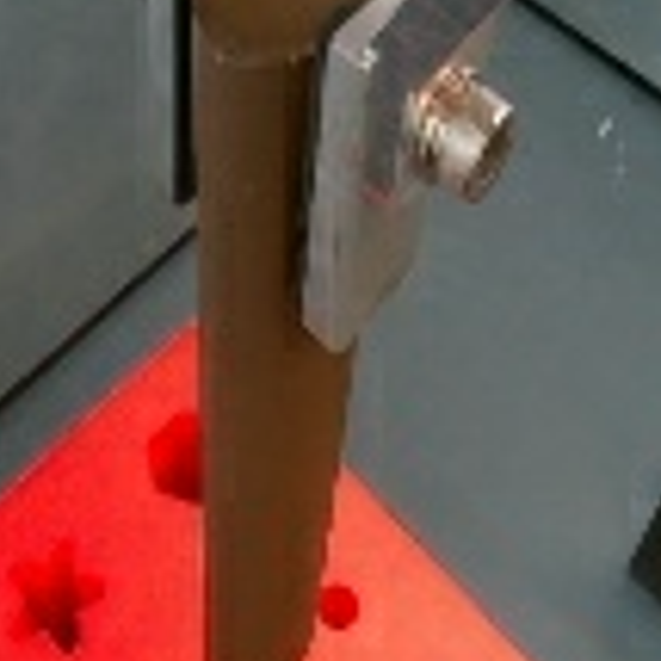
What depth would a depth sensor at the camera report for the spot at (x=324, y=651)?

35.5 centimetres

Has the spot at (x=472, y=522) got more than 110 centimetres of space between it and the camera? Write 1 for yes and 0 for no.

0

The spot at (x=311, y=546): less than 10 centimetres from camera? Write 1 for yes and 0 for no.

0

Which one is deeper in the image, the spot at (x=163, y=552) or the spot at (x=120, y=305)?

the spot at (x=120, y=305)

